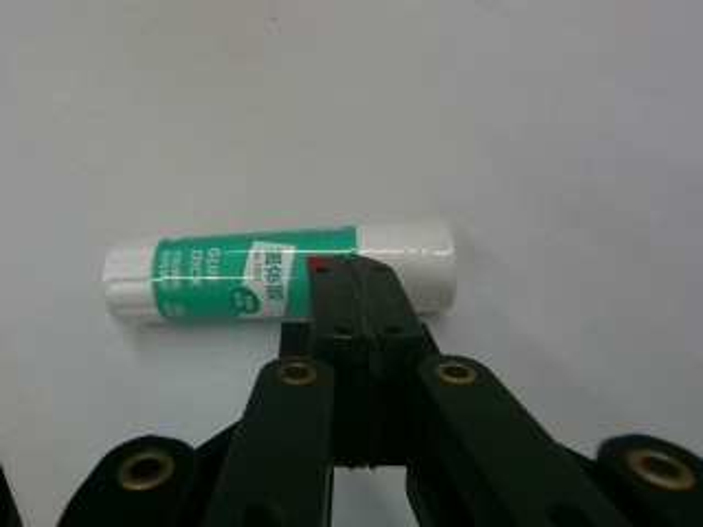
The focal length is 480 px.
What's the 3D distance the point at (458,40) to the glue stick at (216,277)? approx. 14.6 cm
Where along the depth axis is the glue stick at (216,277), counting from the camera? approx. 12.6 cm
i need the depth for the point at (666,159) approx. 16.8 cm
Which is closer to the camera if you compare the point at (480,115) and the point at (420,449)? the point at (420,449)
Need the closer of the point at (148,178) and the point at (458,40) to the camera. the point at (148,178)
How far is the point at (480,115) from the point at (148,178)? approx. 12.6 cm
